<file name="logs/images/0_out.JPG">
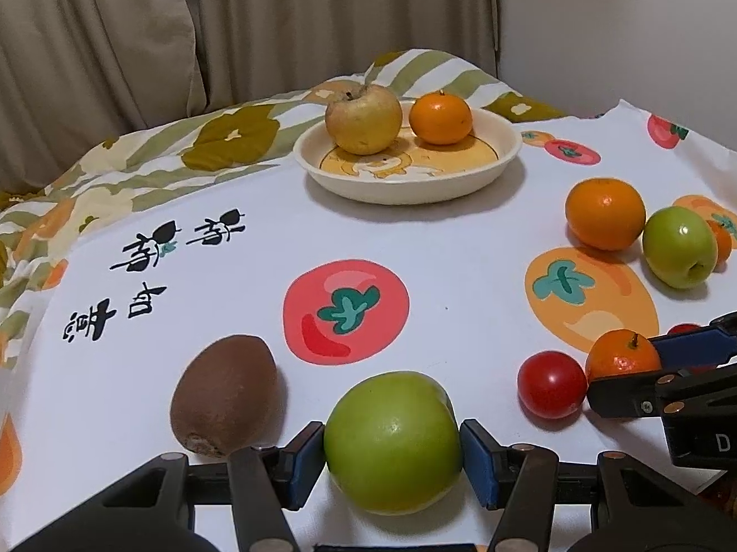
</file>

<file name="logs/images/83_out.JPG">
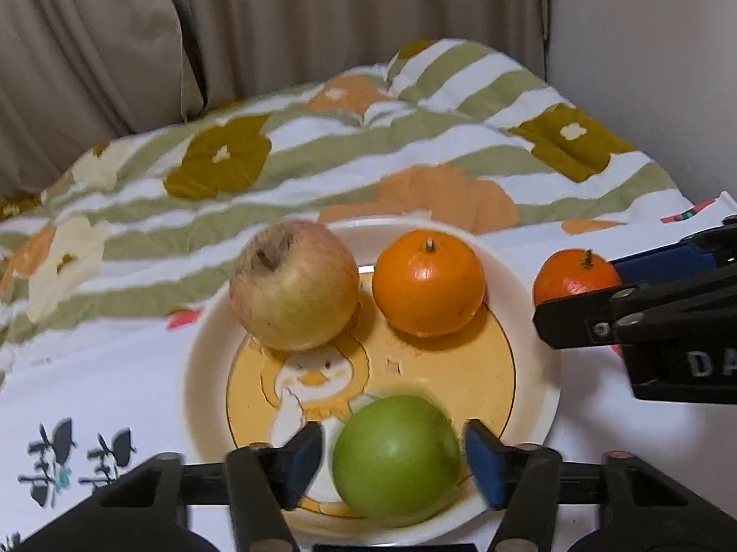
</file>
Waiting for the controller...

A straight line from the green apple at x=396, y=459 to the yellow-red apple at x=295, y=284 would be 105 millimetres long.
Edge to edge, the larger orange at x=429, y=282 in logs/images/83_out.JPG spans 59 millimetres.
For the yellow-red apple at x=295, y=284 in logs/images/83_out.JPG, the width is 68 millimetres.
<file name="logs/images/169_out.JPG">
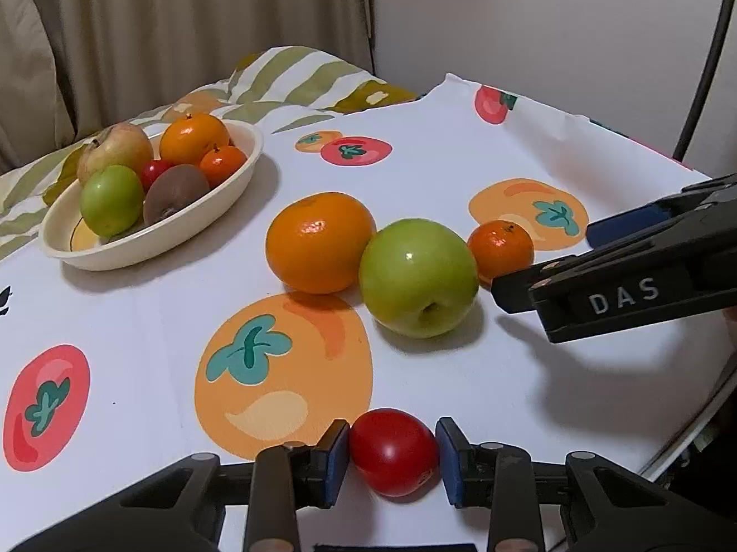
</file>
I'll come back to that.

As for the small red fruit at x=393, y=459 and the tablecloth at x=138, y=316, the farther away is the tablecloth.
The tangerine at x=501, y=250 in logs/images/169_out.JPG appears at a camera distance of 205 millimetres.
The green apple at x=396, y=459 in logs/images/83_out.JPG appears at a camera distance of 125 millimetres.
